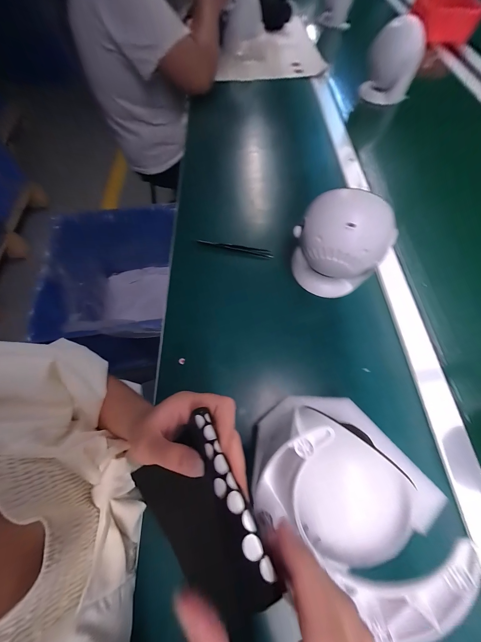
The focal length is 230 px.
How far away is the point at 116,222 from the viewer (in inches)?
27.71

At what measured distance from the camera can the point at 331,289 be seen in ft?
1.212

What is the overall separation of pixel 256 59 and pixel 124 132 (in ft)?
1.545

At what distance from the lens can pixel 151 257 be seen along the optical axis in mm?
834

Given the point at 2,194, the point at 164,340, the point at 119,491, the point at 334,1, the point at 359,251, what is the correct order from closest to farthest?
the point at 119,491
the point at 359,251
the point at 164,340
the point at 334,1
the point at 2,194

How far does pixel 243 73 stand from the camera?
2.329 ft

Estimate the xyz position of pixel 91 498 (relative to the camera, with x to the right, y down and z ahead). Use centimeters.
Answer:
(-14.1, 16.8, 22.1)

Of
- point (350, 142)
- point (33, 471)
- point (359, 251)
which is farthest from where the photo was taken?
point (350, 142)

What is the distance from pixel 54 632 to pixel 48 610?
0.013 metres

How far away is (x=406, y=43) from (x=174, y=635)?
1.107 metres

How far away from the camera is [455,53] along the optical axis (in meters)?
0.859

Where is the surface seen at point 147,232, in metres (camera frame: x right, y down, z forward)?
(-0.299, -0.284, 0.749)

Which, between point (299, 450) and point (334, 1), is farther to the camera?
point (334, 1)

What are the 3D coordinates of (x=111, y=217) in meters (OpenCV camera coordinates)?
(-0.383, -0.307, 0.693)

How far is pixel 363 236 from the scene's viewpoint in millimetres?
275

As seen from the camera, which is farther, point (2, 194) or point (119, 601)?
point (2, 194)

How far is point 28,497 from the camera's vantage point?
0.180 metres

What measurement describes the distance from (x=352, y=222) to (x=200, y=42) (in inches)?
25.49

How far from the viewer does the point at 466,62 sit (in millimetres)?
879

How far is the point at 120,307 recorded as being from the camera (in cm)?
93.8

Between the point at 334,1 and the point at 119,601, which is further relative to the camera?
the point at 334,1

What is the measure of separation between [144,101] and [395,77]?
702mm

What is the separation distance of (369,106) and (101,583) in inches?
41.11
